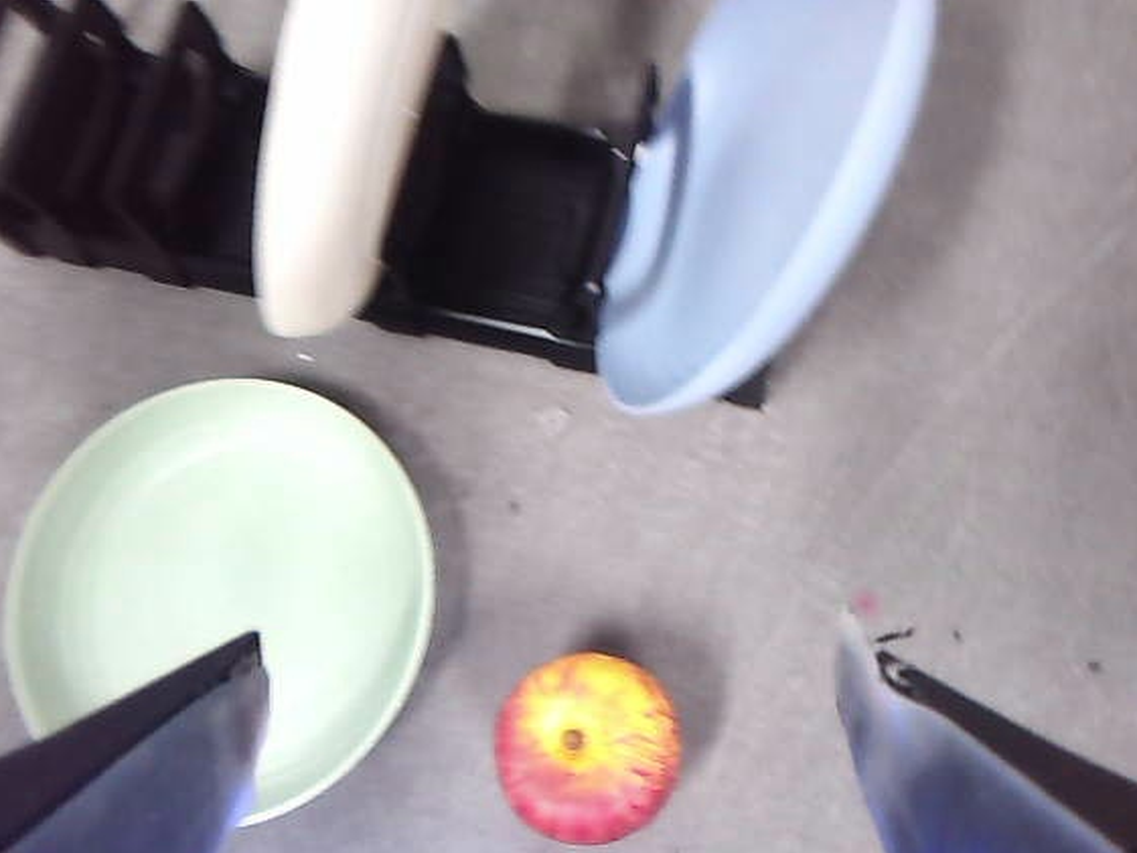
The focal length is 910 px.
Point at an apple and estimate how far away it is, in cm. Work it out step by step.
Location: (588, 744)
Opposite edges: (587, 653), (587, 843)
Apparent span = 843 - 653 = 190 px
Actual span ~ 6.7 cm
Distance = focal length * actual span / apparent span = 910 * 6.7 / 190 = 32.1 cm
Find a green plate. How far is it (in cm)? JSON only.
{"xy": [217, 566], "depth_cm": 43.4}
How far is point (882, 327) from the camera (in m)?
0.411
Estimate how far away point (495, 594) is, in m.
0.413
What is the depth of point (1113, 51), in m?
0.421
